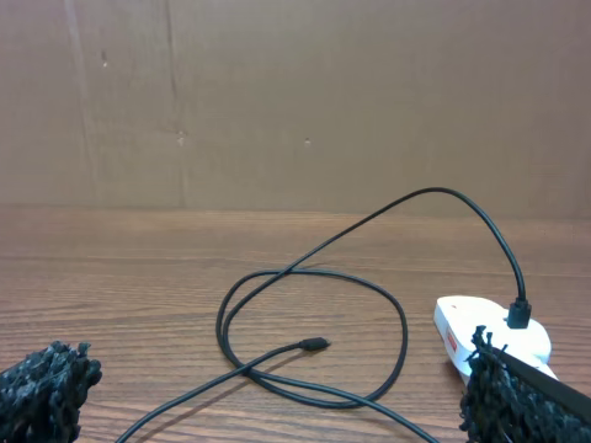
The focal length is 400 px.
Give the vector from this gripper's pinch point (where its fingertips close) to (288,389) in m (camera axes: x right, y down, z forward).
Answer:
(-0.002, 0.100, 0.226)

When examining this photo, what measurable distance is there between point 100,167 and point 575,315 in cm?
65.8

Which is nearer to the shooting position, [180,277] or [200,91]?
[180,277]

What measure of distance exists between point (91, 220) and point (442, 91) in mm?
552

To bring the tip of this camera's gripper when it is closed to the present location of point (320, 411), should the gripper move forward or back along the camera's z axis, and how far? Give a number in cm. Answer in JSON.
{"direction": "forward", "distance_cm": 20.9}

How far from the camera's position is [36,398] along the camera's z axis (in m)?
0.074

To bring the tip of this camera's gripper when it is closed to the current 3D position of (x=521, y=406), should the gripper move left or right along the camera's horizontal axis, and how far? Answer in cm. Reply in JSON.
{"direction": "right", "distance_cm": 4.7}

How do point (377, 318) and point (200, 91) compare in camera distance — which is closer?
point (377, 318)

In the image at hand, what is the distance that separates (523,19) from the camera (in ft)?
1.729

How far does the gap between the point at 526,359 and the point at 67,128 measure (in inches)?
25.60

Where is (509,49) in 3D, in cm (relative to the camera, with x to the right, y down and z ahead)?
(28.6, -23.1, 54.1)

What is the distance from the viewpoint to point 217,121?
59.1 centimetres

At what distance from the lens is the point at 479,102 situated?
1.870ft

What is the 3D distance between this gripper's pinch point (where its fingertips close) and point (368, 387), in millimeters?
259

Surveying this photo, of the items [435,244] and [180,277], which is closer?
[180,277]

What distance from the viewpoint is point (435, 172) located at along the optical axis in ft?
2.009

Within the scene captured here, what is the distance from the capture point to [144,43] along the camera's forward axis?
55.1cm

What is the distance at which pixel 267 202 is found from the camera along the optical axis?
0.639 metres

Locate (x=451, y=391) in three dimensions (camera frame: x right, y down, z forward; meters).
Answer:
(0.124, 0.136, 0.323)

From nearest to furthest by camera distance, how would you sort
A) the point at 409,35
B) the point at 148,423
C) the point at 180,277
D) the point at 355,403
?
the point at 148,423
the point at 355,403
the point at 180,277
the point at 409,35

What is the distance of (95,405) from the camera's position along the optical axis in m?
0.301

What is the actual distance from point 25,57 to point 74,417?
64.9 centimetres

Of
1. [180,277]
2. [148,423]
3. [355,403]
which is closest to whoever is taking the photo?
[148,423]

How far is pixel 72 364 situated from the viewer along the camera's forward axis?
8.6cm

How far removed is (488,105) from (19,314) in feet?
2.093

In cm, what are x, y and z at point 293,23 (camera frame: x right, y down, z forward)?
(-0.3, -26.7, 53.6)

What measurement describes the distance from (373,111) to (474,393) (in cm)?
52.7
